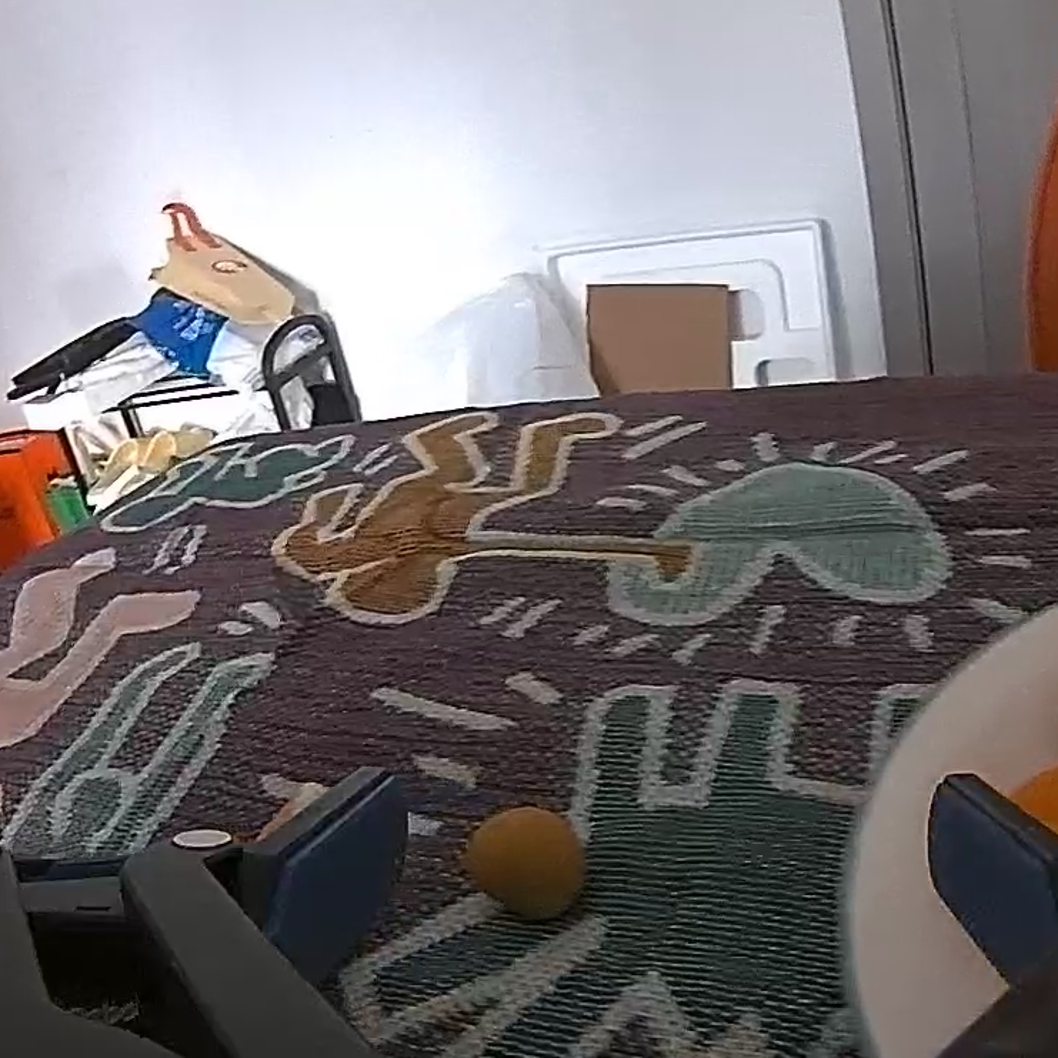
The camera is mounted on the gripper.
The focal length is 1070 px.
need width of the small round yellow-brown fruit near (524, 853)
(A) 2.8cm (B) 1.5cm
A
